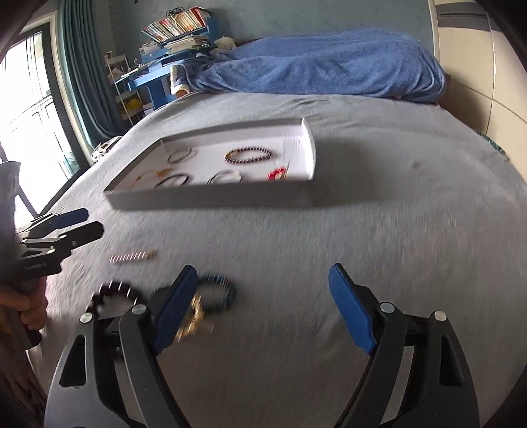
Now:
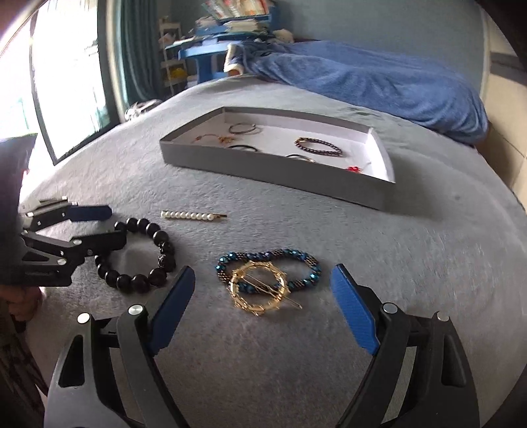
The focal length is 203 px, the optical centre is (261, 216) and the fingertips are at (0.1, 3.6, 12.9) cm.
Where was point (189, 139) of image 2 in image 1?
[131, 182]
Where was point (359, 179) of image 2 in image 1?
[277, 184]
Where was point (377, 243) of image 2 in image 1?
[304, 247]
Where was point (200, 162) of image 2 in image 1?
[139, 204]
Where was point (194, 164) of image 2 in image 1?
[136, 206]
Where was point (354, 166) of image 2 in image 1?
[280, 167]
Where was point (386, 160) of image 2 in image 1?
[312, 151]
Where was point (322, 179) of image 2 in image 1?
[243, 193]
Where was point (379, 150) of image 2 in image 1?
[310, 141]
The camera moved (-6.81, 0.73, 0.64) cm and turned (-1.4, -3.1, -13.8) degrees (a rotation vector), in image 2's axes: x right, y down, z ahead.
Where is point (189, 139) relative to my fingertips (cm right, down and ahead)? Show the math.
Same point in image 1: (131, 182)
Lens distortion: too large to triangulate
Depth: about 29.3 cm
Right of the camera: about -11.3 cm
Down from the camera: about -12.2 cm
Offset = (right, down, depth) - fingertips = (-11.3, -12.2, 29.3) - (0.1, 3.6, 12.9) = (-11.4, -15.8, 16.4) cm
Would closing now pinch that exact spot? no
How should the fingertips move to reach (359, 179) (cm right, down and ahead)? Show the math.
Same point in image 1: (277, 184)
Lens distortion: too large to triangulate
Depth: about 18.1 cm
Right of the camera: about 9.7 cm
Down from the camera: about -3.6 cm
Offset = (right, down, depth) - fingertips = (9.7, -3.6, 18.1) - (0.1, 3.6, 12.9) = (9.6, -7.2, 5.2) cm
Would closing now pinch that exact spot? no
